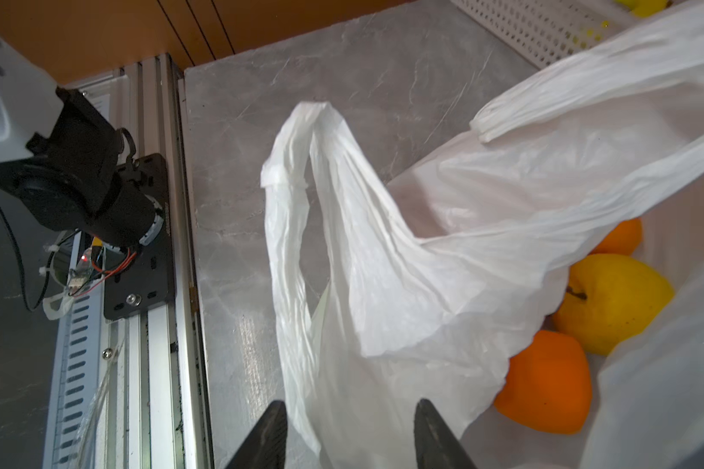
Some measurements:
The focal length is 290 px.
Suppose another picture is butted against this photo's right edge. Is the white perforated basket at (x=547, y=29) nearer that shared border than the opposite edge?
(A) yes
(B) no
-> A
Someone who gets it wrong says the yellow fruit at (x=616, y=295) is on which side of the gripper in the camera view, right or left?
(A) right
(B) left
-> B
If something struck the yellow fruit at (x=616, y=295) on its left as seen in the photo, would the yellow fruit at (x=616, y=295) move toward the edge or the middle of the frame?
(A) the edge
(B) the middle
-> A
